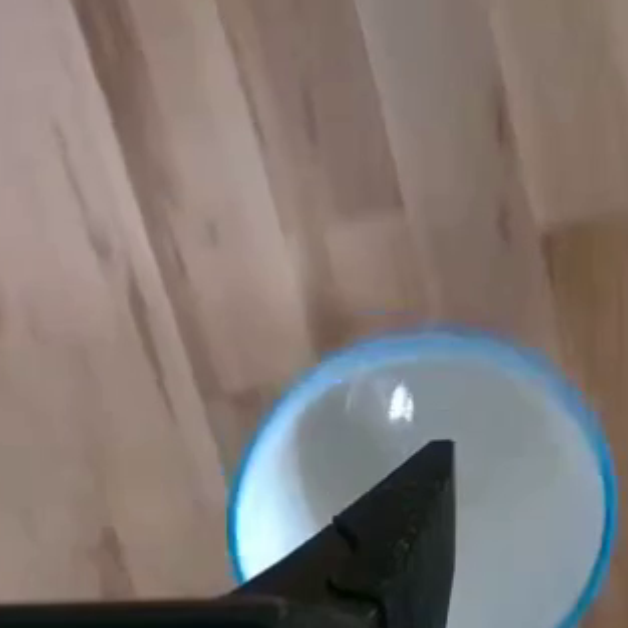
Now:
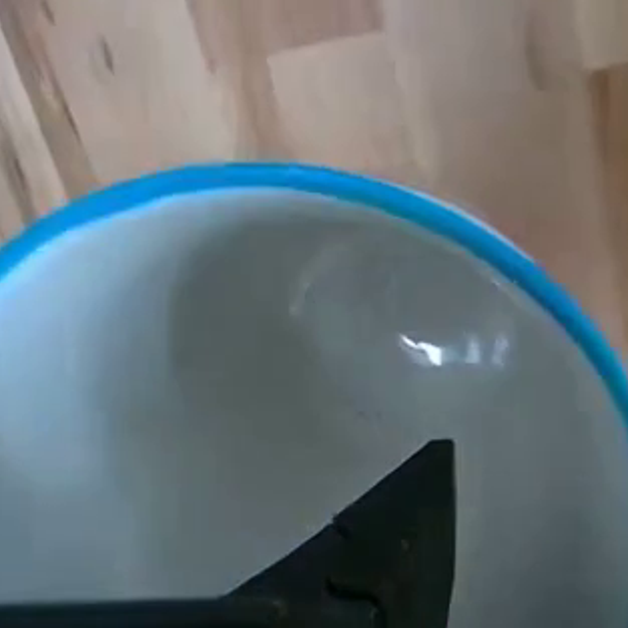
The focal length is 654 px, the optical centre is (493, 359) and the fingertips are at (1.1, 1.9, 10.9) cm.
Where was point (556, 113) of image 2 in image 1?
[519, 257]
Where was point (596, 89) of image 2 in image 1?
[544, 242]
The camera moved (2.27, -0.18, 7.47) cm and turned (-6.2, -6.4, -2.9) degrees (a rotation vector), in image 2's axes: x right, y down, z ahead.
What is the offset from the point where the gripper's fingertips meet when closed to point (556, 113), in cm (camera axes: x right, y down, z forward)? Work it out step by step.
Match in image 1: (519, 257)
Lens distortion: small
Without the rotation = (519, 257) rotated by (6.2, 6.4, 2.9) degrees = (601, 185)
Parallax in y = 185 - 113 = 72 px
Pixels from centre = 185 - 359 = -174 px
Depth = (focal length × move down - pixels from centre × move ahead) / parallax = (654 × (-0.18) - (-174) × 7.47) / 72 = (-117.72 - (-1299.78)) / 72 = 1182.06 / 72 = 16.4 cm
Right of the camera = (x - centre x) × depth / focal length = (556 - 493) × 16.4 / 654 = 1.6 cm
Down from the camera = (y - centre y) × depth / focal length = (113 - 359) × 16.4 / 654 = -6.2 cm
Offset = (right, down, depth) - fingertips = (1.6, -6.2, 16.4) - (1.1, 1.9, 10.9) = (0.5, -8.1, 5.5) cm
If I closed now, would that point be between the fingertips? no
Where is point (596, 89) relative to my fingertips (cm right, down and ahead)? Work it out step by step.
Match in image 1: (544, 242)
Lens distortion: small
Without the rotation = (544, 242) rotated by (6.2, 6.4, 2.9) degrees = (629, 169)
Parallax in y = 169 - 89 = 80 px
Pixels from centre = 169 - 359 = -190 px
Depth = (focal length × move down - pixels from centre × move ahead) / parallax = (654 × (-0.18) - (-190) × 7.47) / 80 = (-117.72 - (-1419.3)) / 80 = 1301.58 / 80 = 16.3 cm
Right of the camera = (x - centre x) × depth / focal length = (596 - 493) × 16.3 / 654 = 2.6 cm
Down from the camera = (y - centre y) × depth / focal length = (89 - 359) × 16.3 / 654 = -6.7 cm
Offset = (right, down, depth) - fingertips = (2.6, -6.7, 16.3) - (1.1, 1.9, 10.9) = (1.5, -8.6, 5.4) cm
If I closed now, would that point be between the fingertips? no
